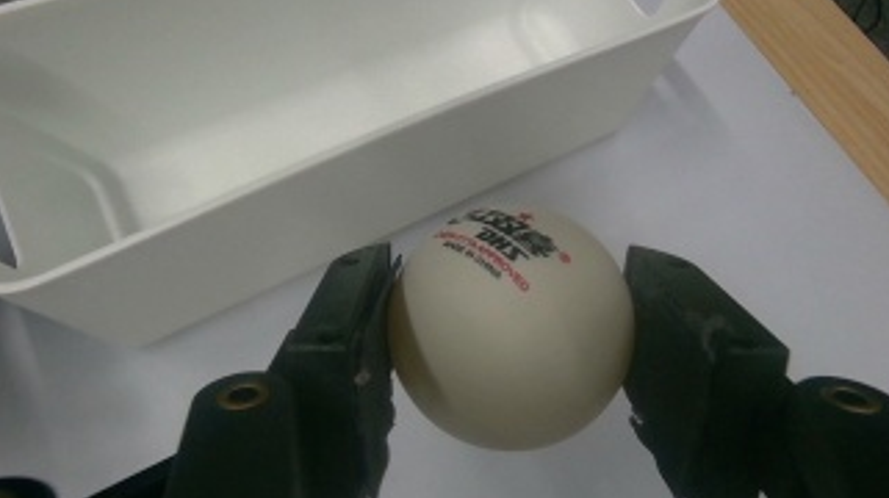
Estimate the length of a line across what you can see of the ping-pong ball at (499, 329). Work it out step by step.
Physical size ≈ 3.7 cm
Edge pixels: (391, 329), (632, 329)
Size in the image = 632 − 391 = 241 px
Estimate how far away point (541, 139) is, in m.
0.258
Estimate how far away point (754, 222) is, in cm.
30.0
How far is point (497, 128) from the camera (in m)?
0.224
